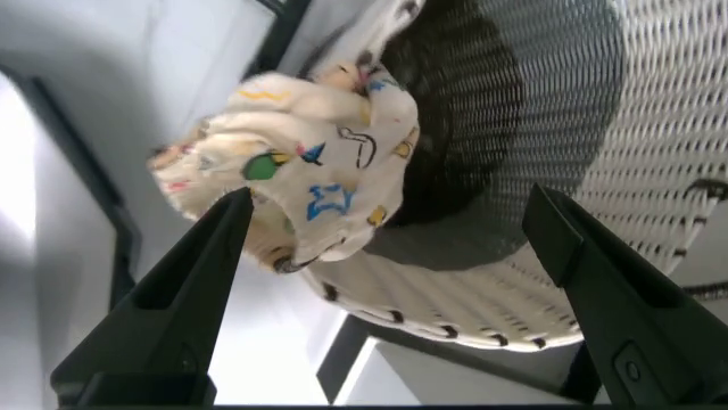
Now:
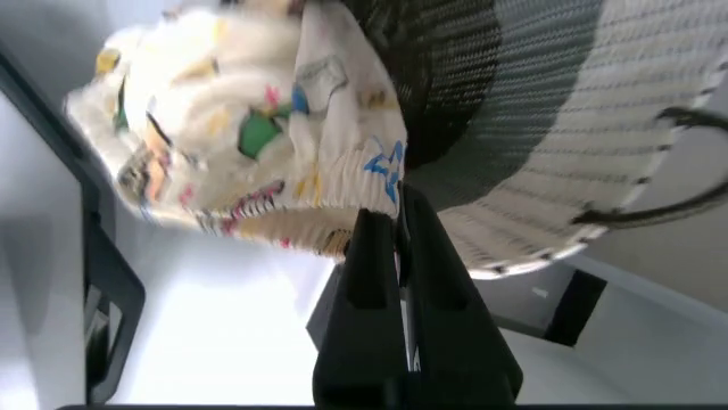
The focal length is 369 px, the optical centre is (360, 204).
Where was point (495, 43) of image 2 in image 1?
[517, 100]
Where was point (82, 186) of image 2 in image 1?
[117, 231]
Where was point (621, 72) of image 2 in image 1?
[647, 138]
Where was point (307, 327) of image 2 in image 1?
[317, 374]
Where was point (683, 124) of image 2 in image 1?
[715, 197]
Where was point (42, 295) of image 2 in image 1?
[64, 339]
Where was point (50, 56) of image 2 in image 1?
[92, 99]
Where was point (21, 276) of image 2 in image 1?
[47, 319]
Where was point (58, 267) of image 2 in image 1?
[83, 310]
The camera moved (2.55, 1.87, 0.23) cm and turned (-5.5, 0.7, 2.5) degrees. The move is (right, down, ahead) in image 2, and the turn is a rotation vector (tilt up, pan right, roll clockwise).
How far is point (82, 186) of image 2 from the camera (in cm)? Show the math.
In image 1: (117, 231)
Lens distortion: small
Corrected for the turn = (117, 231) rotated by (5.5, -0.7, -2.5) degrees = (112, 206)
Parallax in x = 112 - 82 = 30 px
Pixels from centre = 112 - 360 = -248 px
Depth = (focal length × move right - pixels from centre × move ahead) / parallax = (369 × 2.55 - (-248) × 0.23) / 30 = (940.95 - (-57.04)) / 30 = 997.99 / 30 = 33.3 cm
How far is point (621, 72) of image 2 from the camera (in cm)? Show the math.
In image 1: (647, 138)
Lens distortion: small
Corrected for the turn = (647, 138) rotated by (5.5, -0.7, -2.5) degrees = (643, 89)
Parallax in x = 643 - 621 = 22 px
Pixels from centre = 643 - 360 = 283 px
Depth = (focal length × move right - pixels from centre × move ahead) / parallax = (369 × 2.55 - 283 × 0.23) / 22 = (940.95 - 65.09) / 22 = 875.86 / 22 = 39.8 cm
